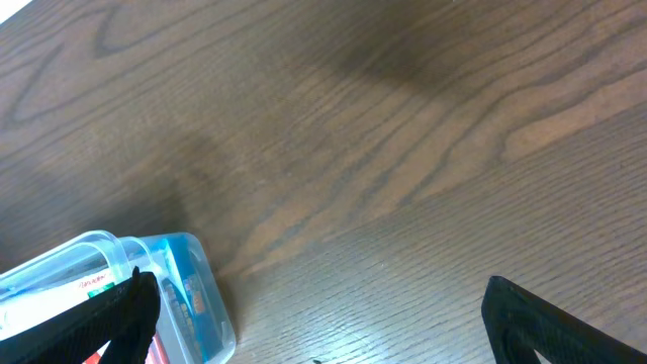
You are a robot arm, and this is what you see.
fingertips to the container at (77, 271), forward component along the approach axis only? 102 millimeters
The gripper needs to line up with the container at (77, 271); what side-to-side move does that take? left 166 millimeters
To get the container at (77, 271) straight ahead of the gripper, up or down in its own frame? down
